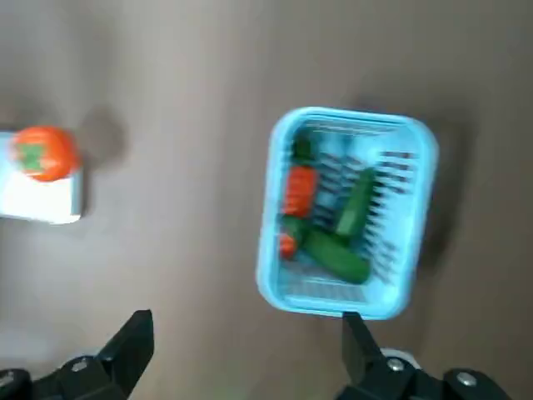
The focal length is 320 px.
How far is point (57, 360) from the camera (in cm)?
64.1
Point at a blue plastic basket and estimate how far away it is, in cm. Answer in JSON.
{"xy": [392, 283], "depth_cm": 44.8}
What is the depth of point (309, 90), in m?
0.538
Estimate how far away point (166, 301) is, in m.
0.613
